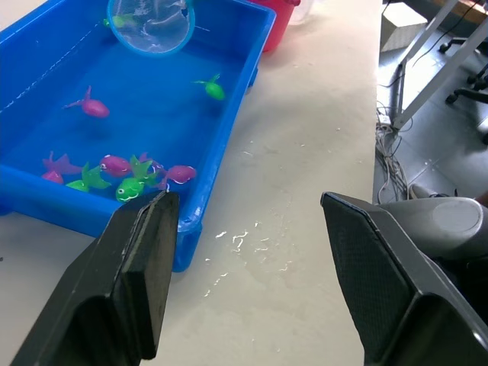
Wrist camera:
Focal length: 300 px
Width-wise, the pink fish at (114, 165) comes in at 1.5 centimetres.
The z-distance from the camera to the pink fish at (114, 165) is 23.4 centimetres.
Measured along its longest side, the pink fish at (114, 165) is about 2.3 centimetres.
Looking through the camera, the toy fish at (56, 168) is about 23.1 centimetres away.
